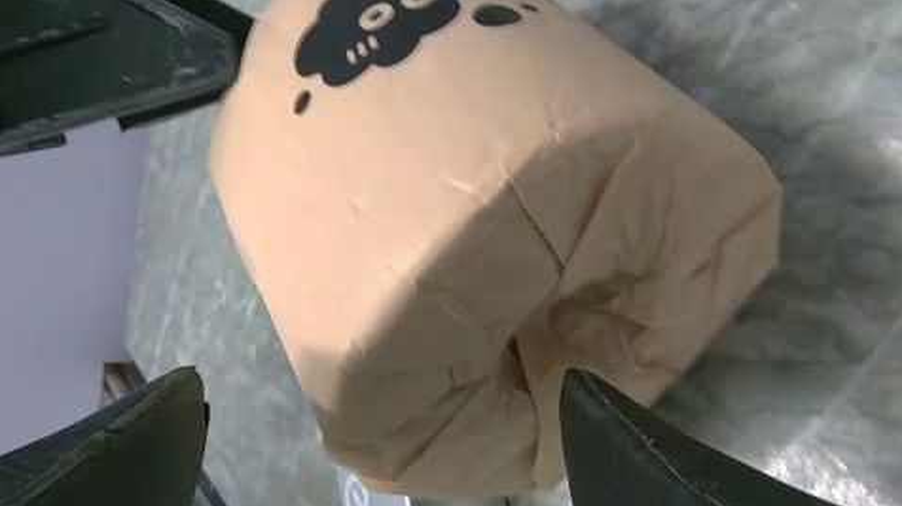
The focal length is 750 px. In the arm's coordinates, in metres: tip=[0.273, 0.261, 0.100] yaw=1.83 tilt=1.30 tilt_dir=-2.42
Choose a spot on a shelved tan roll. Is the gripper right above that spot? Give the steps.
Shelved tan roll: at (478, 205)
Where the gripper would land: (379, 387)
Offset right in the picture ≈ 0.035 m
Offset up in the picture ≈ 0.029 m
Picture right, in the arm's axes = (cos(yaw), sin(yaw)) = (cos(1.83), sin(1.83)) = (-0.256, 0.967)
Picture up, in the arm's axes = (-sin(yaw), cos(yaw)) = (-0.967, -0.256)
Move = offset right × picture right + offset up × picture up = 0.035 × (-0.256, 0.967) + 0.029 × (-0.967, -0.256) = (-0.037, 0.026) m
Goal = tip + move = (0.273, 0.261) + (-0.037, 0.026) = (0.236, 0.287) m
Distance to move = √((-0.037)² + 0.026²) = 0.045 m
Lined up (within 0.02 m)? 0.045 ≥ 0.02, so no
